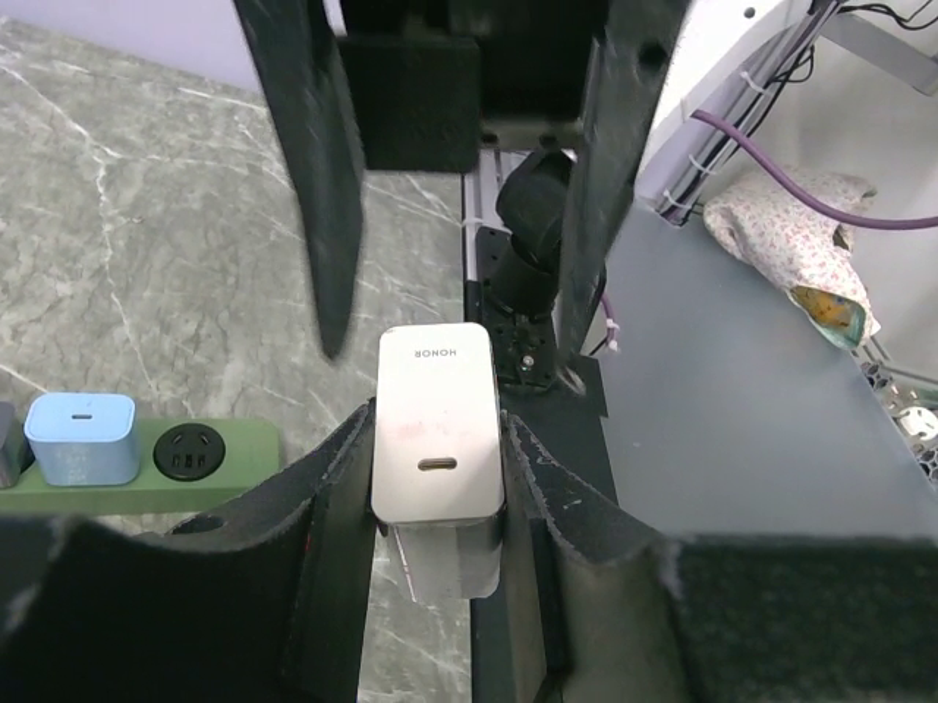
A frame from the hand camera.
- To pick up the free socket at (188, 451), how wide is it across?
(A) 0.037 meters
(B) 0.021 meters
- A
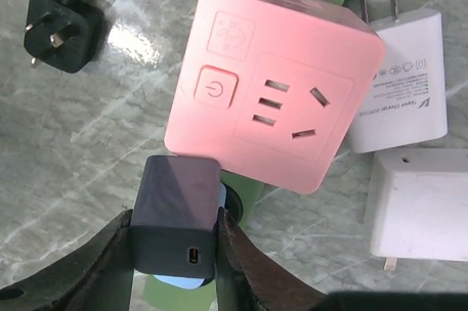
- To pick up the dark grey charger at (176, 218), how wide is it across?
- 0.027 meters
